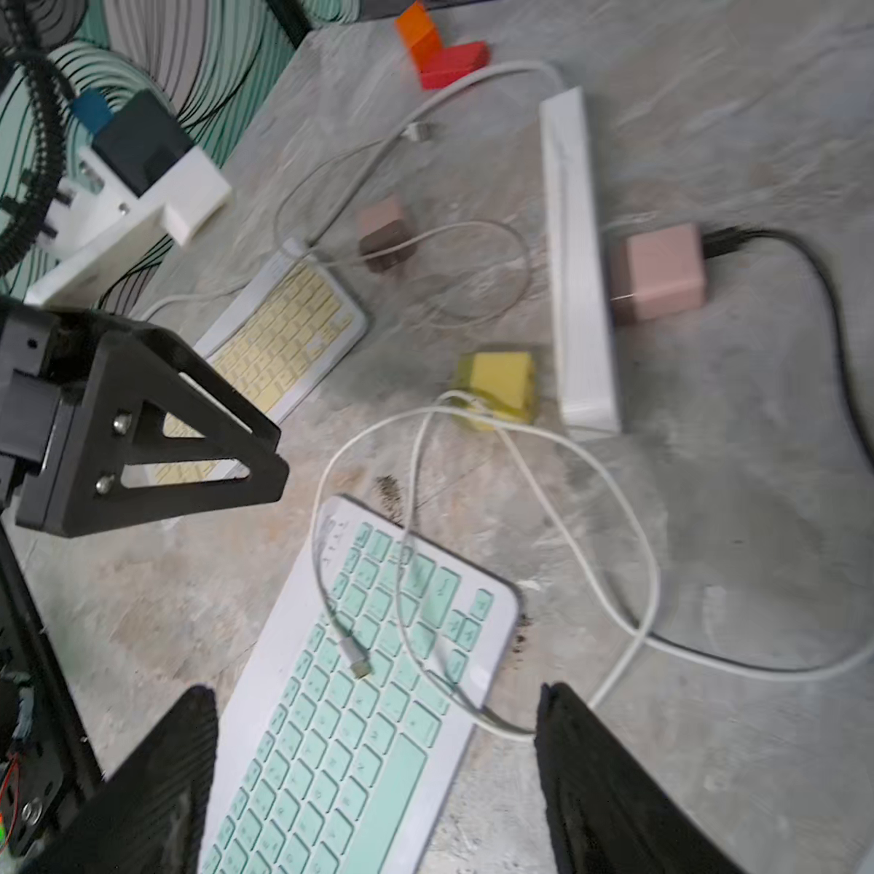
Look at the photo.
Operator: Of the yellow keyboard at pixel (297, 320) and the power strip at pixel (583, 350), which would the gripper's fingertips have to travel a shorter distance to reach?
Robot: The power strip
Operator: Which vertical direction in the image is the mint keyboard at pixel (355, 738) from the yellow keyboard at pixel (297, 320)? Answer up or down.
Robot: Down
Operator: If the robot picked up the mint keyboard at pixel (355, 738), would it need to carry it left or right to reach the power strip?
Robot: Right
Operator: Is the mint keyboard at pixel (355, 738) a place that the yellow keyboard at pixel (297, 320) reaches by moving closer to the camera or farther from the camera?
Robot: Closer
